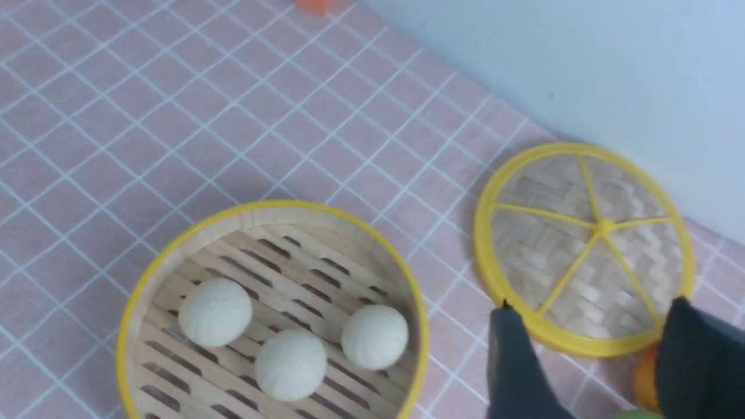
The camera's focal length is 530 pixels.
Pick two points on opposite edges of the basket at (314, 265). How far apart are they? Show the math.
Real size ≈ 21.9 cm
Opposite edges: (125, 309), (424, 309)
Size in pixels = 424 − 125 = 299 px
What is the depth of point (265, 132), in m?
0.522
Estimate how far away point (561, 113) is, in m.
0.533
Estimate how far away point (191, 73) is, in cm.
54.6
